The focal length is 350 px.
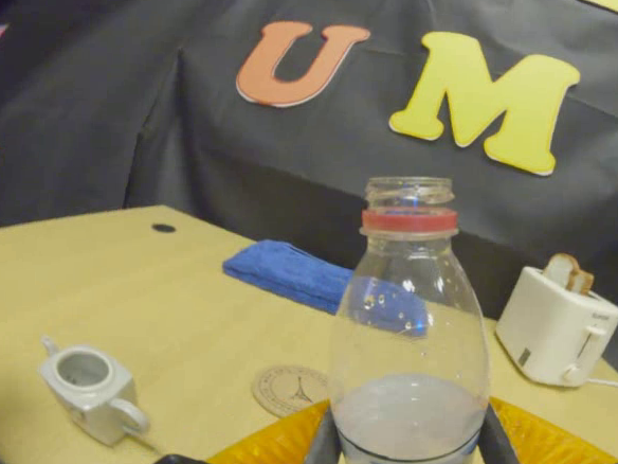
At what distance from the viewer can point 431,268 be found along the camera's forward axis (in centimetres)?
10.2

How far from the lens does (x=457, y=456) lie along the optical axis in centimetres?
9.1

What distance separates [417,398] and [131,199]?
1.219 m

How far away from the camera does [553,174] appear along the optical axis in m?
0.526

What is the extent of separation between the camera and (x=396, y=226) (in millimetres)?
103

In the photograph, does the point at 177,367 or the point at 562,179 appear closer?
the point at 177,367

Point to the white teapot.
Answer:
(91,388)

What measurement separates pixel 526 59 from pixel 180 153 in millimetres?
965

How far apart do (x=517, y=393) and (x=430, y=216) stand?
430 millimetres

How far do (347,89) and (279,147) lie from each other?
0.223 m

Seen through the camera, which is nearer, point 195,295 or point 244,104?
point 195,295

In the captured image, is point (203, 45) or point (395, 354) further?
point (203, 45)

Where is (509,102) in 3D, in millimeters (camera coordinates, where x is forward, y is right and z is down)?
(567, 390, -319)

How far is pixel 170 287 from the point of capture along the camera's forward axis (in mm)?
489

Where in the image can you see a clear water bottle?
[409,359]

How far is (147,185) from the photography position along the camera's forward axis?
104.8 centimetres

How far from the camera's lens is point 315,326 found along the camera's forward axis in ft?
1.529

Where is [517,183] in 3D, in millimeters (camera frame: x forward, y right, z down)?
(564, 398, -114)

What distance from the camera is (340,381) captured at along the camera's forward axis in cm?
10.8
